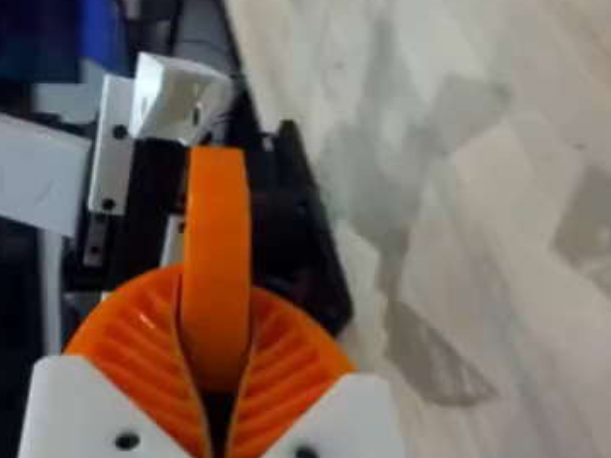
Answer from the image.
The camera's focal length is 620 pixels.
* **depth of the wedge (meters):** 0.177
* **object width the wedge (meters):** 0.020
* **the wedge longest dimension (meters):** 0.074
